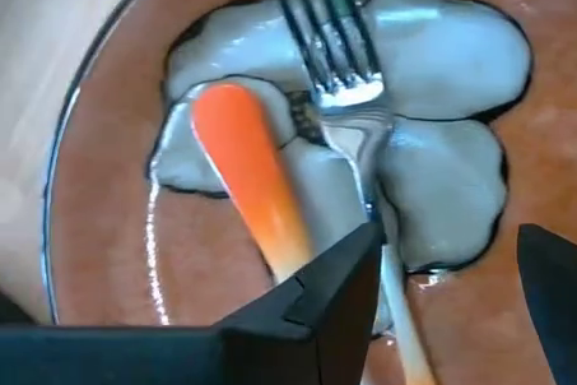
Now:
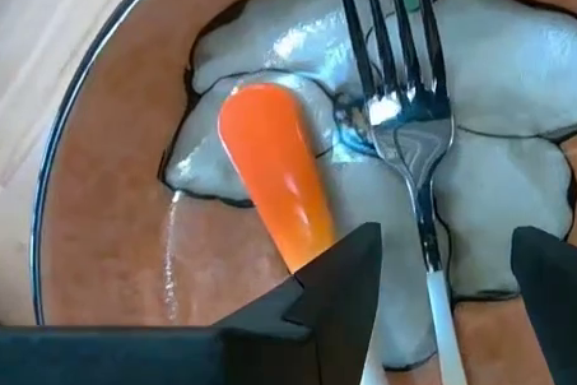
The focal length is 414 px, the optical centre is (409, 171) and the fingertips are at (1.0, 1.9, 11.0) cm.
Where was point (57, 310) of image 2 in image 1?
[69, 296]
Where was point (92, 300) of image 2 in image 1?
[96, 285]
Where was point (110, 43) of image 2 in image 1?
[95, 66]
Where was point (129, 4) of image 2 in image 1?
[106, 31]
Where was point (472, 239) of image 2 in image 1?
[417, 217]
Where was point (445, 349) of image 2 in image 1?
[401, 326]
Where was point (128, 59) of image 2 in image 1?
[111, 76]
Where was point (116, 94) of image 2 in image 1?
[104, 108]
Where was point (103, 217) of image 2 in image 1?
[101, 214]
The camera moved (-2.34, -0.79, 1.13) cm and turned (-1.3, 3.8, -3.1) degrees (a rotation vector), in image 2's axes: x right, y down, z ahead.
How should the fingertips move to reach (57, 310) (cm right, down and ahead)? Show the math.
Same point in image 1: (69, 296)
Lens distortion: small
Corrected for the turn = (69, 296) rotated by (1.3, -3.8, 3.1) degrees = (16, 273)
Disparity in x = 16 - 57 = -41 px
Pixels from centre = 16 - 409 = -393 px
Depth = (focal length · move right - pixels from centre · move ahead) / disparity = (414 · (-2.34) - (-393) · 1.13) / (-41) = (-968.76 - (-444.09)) / (-41) = -524.67 / (-41) = 12.8 cm
Right of the camera ≈ -11.0 cm
Down from the camera ≈ 4.4 cm
Offset = (right, down, depth) - fingertips = (-11.0, 4.4, 12.8) - (1.0, 1.9, 11.0) = (-12.0, 2.5, 1.8) cm
Between the fingers? no
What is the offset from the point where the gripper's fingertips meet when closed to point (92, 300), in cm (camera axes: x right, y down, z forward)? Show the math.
Same point in image 1: (96, 285)
Lens distortion: small
Corrected for the turn = (96, 285) rotated by (1.3, -3.8, 3.1) degrees = (47, 262)
Disparity in x = 47 - 92 = -45 px
Pixels from centre = 47 - 409 = -362 px
Depth = (focal length · move right - pixels from centre · move ahead) / disparity = (414 · (-2.34) - (-362) · 1.13) / (-45) = (-968.76 - (-409.06)) / (-45) = -559.7 / (-45) = 12.4 cm
Right of the camera = (x - centre x) · depth / focal length = (92 - 409) · 12.4 / 414 = -9.5 cm
Down from the camera = (y - centre y) · depth / focal length = (300 - 171) · 12.4 / 414 = 3.9 cm
Offset = (right, down, depth) - fingertips = (-9.5, 3.9, 12.4) - (1.0, 1.9, 11.0) = (-10.5, 2.0, 1.4) cm
Between the fingers? no
